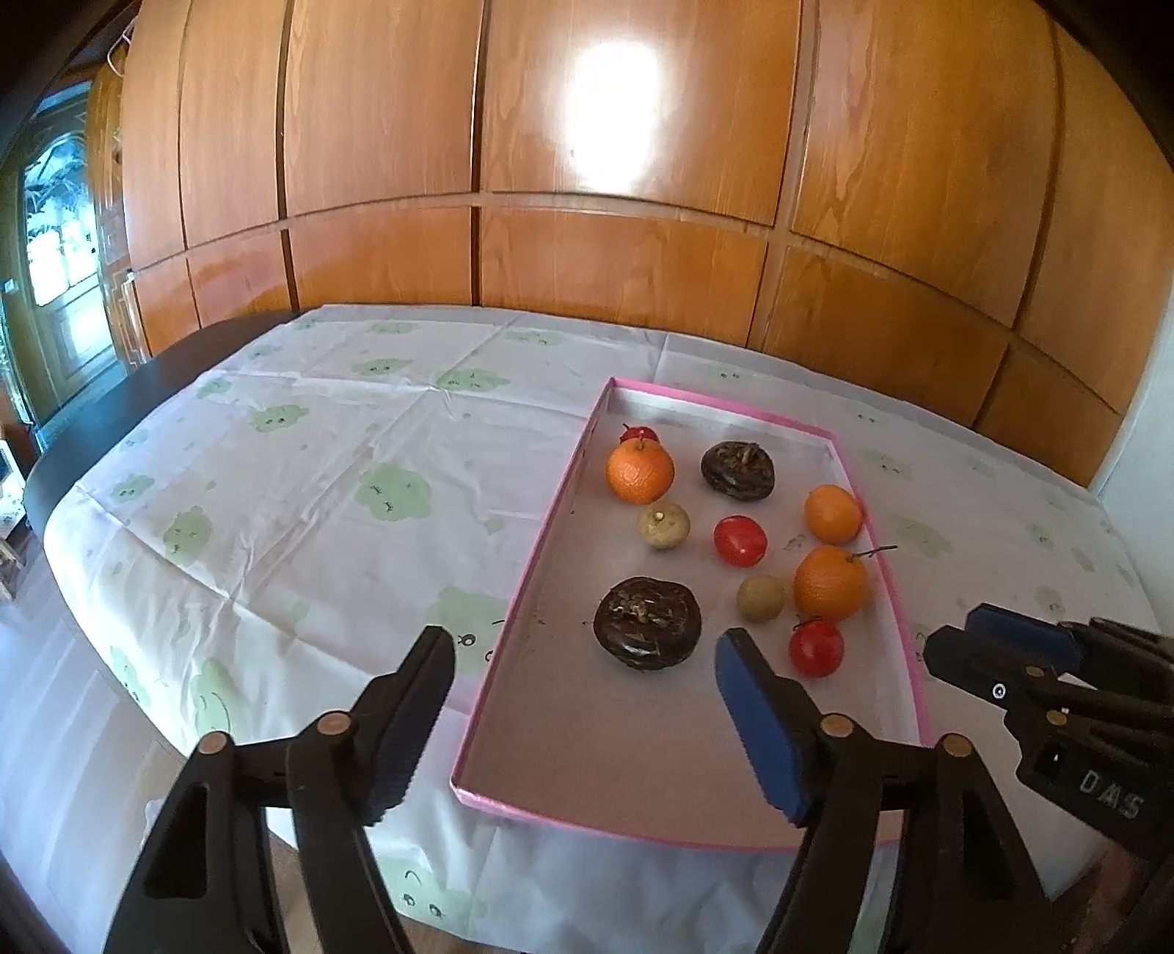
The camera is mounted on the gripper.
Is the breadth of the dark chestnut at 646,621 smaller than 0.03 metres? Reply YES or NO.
NO

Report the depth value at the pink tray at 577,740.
roughly 162 millimetres

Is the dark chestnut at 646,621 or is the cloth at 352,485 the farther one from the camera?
the cloth

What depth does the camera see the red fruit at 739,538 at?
roughly 227 millimetres

